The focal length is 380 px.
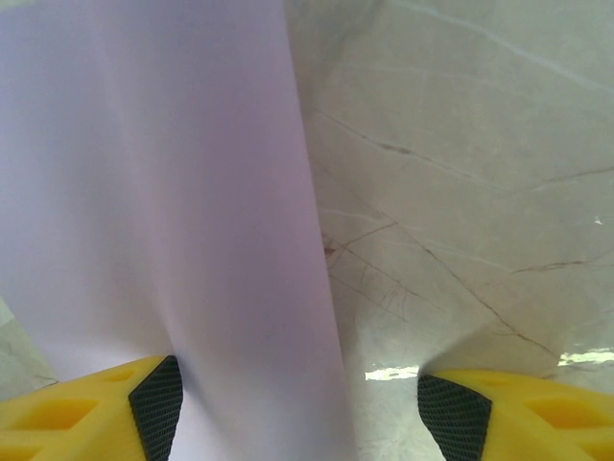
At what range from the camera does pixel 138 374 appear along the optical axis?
0.258 feet

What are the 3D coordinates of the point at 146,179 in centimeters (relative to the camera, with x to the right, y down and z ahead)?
(-2.7, -0.9, 6.6)

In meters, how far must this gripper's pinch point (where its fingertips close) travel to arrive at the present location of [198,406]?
0.029

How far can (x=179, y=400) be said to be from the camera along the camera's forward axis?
0.096 m

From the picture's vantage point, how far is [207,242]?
6.9cm

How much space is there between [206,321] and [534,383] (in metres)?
0.066

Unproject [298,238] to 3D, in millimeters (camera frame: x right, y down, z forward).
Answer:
(-1, 1, 64)

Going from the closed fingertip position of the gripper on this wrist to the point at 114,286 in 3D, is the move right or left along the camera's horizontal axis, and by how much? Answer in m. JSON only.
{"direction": "left", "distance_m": 0.041}

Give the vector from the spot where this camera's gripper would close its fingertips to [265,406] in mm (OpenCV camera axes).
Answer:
(-10, 6, -5)

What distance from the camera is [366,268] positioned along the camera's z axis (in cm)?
6.5

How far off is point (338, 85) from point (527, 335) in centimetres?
5.5

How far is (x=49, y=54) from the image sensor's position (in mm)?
57

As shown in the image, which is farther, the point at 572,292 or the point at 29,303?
the point at 29,303

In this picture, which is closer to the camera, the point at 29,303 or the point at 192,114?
the point at 192,114

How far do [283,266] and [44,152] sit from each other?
0.152 ft

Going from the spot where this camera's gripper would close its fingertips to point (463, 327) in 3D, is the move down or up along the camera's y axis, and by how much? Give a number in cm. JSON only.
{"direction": "up", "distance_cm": 1.8}

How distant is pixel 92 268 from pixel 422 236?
65mm

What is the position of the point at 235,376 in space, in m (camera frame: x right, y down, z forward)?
(-0.015, 0.033, 0.084)

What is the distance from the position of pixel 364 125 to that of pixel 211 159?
0.025 m

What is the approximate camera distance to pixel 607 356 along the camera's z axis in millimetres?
67

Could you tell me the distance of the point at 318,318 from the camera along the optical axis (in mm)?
72

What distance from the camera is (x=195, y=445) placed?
102 millimetres

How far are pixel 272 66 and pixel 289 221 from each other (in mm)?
24

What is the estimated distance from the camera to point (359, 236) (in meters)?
0.063
